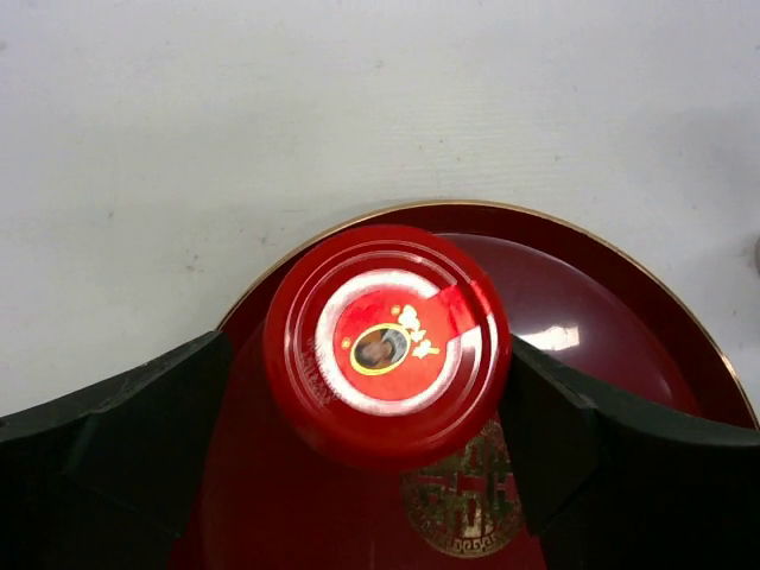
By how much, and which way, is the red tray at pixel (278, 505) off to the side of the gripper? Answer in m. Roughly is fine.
left by 0.04 metres
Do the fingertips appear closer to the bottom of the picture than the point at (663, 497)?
no
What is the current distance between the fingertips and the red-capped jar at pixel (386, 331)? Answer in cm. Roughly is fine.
3 centimetres
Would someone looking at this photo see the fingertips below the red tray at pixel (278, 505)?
no
